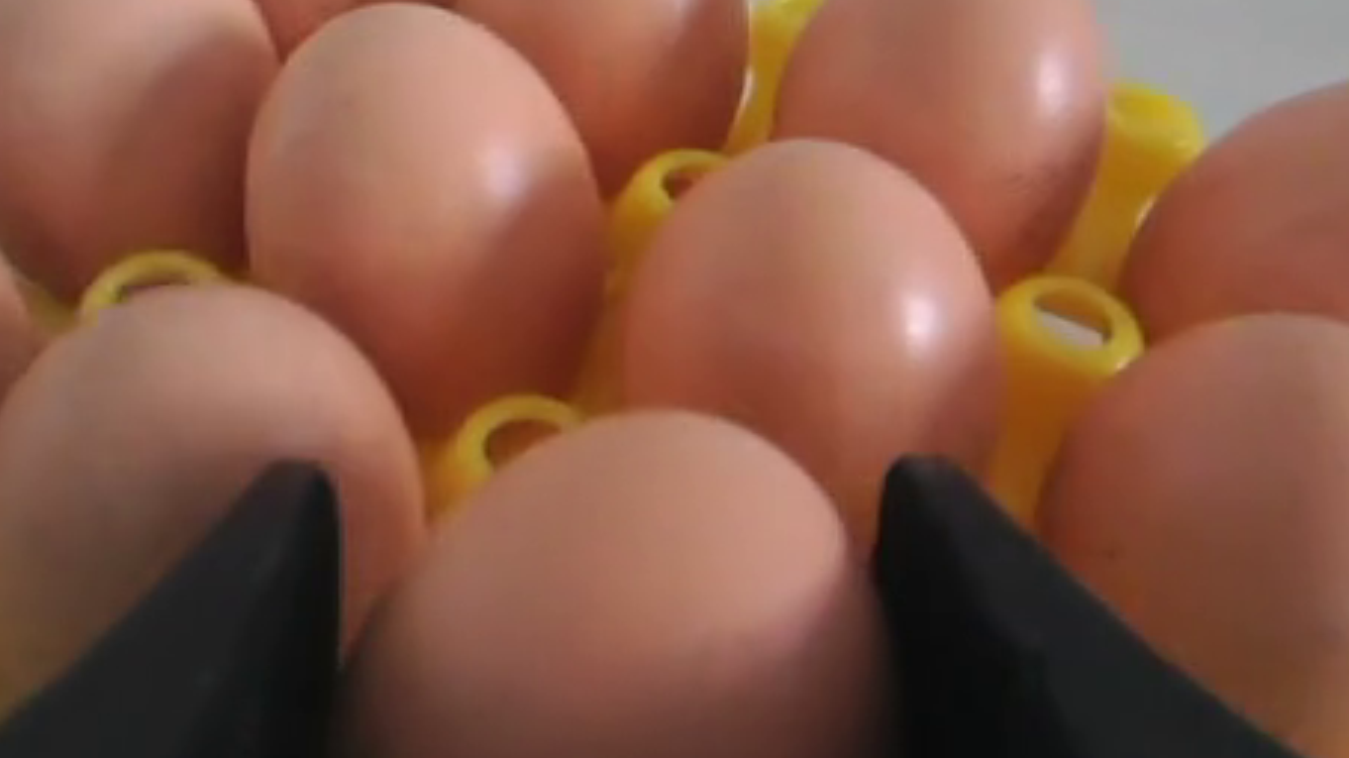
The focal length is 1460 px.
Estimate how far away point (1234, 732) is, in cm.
7.9
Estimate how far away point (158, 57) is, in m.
0.171
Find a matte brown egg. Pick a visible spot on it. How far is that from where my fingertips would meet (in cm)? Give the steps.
Where the fingertips would meet: pixel (609, 567), depth: about 12.0 cm
Matte brown egg: pixel (610, 741), depth: about 8.6 cm
Forward = object depth - fingertip depth = 8.6 - 12.0 = -3.4 cm
Right of the fingertips: about 0.0 cm
Down from the fingertips: about 0.1 cm
Distance = sqrt(forward^2 + right^2 + down^2) = sqrt((-3.4)^2 + 0.0^2 + 0.1^2) = 3.4 cm
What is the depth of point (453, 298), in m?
0.155
